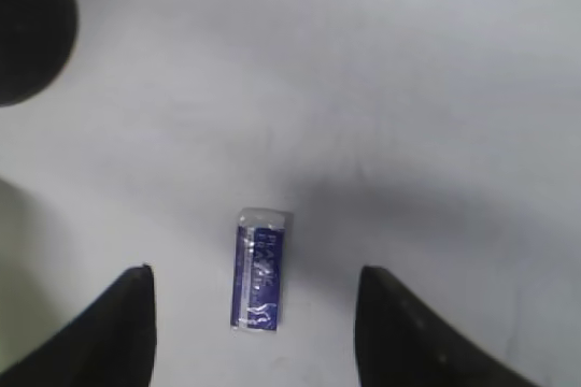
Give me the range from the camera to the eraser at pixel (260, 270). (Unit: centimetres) 23.3 cm
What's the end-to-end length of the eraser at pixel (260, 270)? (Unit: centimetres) 5.4 cm
